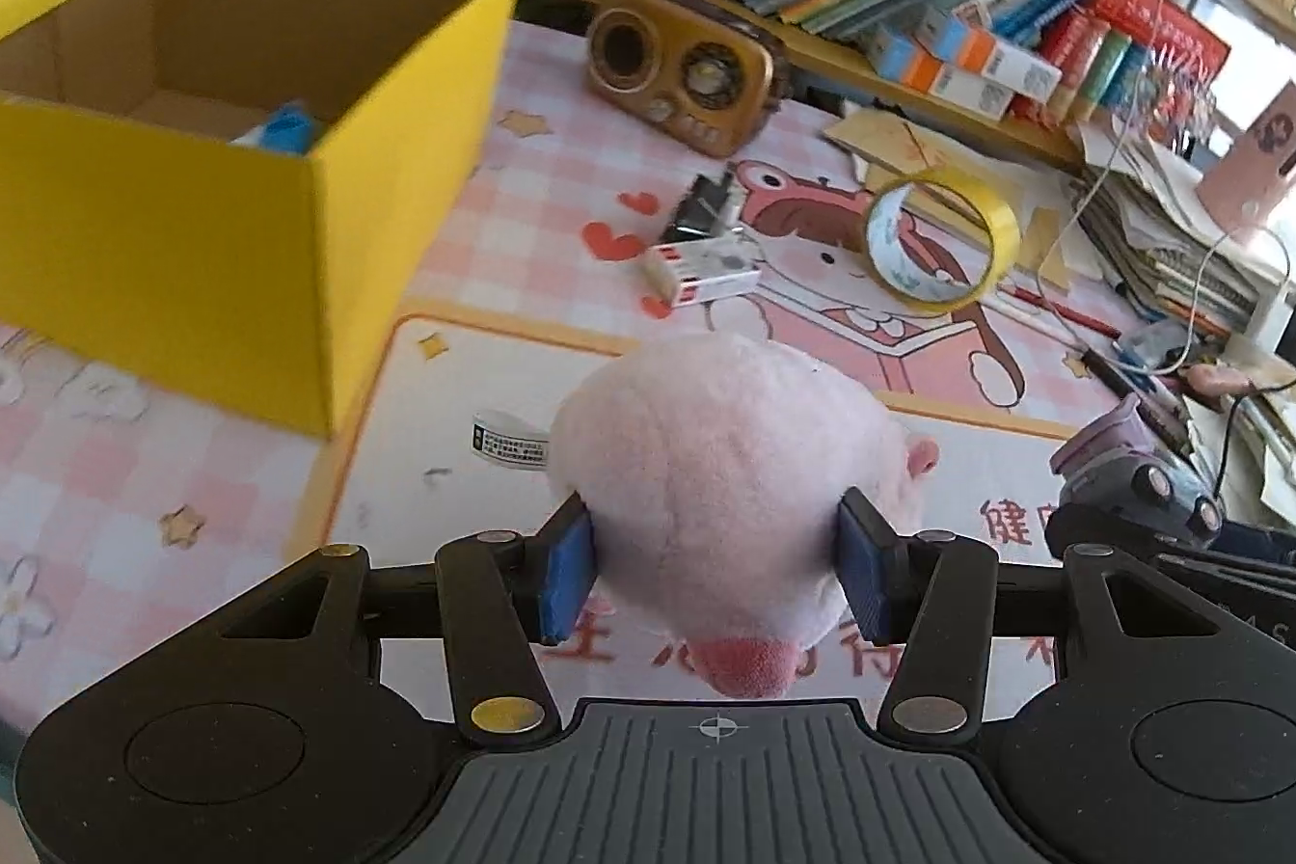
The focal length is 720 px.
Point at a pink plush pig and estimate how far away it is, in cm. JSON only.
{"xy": [731, 483], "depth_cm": 12.7}
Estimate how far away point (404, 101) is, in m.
0.222
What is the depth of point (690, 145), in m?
0.491
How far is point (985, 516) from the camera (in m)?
0.324
